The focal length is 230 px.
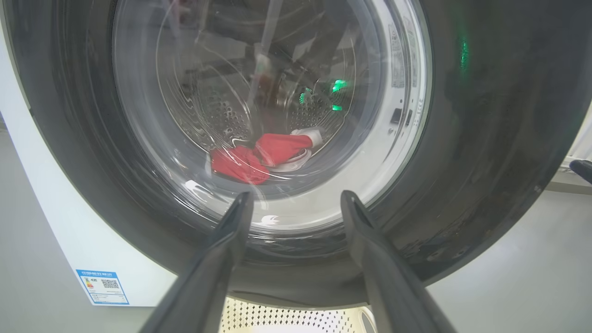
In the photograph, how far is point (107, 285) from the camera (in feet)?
1.270

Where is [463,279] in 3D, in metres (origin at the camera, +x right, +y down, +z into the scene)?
(0.482, 0.343, 0.634)

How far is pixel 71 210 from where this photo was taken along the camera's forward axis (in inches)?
11.93

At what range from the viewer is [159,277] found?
0.389 m

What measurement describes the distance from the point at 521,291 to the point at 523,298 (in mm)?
26

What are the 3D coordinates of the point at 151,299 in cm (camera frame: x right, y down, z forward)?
(-28.0, 26.4, 41.8)

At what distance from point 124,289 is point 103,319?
96 millimetres

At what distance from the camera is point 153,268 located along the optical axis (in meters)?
0.378

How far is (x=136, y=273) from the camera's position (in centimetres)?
37.9

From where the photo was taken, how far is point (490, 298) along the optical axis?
23.13 inches

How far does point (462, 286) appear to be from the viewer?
0.614m

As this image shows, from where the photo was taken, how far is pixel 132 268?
0.373m
